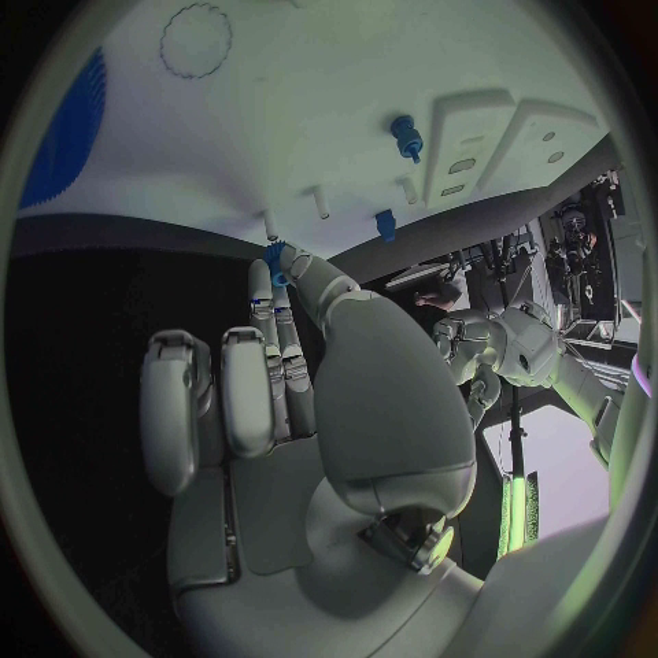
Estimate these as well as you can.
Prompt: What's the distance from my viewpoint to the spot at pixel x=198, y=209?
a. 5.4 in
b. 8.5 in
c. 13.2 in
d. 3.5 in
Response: d.

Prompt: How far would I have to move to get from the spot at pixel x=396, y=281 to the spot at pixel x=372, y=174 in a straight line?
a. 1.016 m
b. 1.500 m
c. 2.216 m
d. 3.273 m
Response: b.

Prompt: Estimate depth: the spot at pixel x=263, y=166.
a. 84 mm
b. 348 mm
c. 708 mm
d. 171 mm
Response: a.

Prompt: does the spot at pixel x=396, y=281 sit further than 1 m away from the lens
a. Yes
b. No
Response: a.

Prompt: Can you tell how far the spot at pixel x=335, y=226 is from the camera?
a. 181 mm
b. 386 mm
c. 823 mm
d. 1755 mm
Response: a.

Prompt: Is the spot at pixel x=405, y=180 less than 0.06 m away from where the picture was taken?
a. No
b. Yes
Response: a.

